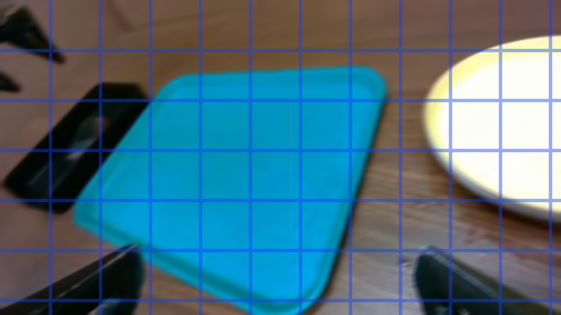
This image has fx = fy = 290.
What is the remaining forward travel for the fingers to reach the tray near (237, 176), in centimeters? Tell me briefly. 23.8 centimetres.
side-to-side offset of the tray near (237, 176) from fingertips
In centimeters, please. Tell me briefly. Should be 5.1 centimetres left.
